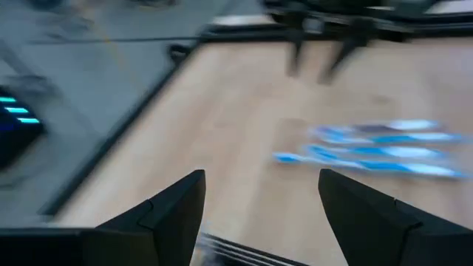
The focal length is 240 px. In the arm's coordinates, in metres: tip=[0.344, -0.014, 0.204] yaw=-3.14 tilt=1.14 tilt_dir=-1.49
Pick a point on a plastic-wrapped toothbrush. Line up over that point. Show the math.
Plastic-wrapped toothbrush: at (397, 151)
Where the gripper would land: below the picture
Error right in the picture: about 0.183 m
Error up in the picture: about 0.155 m
Picture right, in the arm's axes = (cos(yaw), sin(yaw)) = (cos(-3.14), sin(-3.14)) = (-1.000, -0.002)
Picture up, in the arm's axes = (-sin(yaw), cos(yaw)) = (0.002, -1.000)
Move = error right * picture right + error up * picture up = 0.183 * (-1.000, -0.002) + 0.155 * (0.002, -1.000) = (-0.183, -0.155) m
New position = tip + move = (0.344, -0.014) + (-0.183, -0.155) = (0.161, -0.169) m
Distance to move = sqrt((-0.183)^2 + (-0.155)^2) = 0.240 m
Already lined up (within 0.02 m)? 0.240 >= 0.02, so no
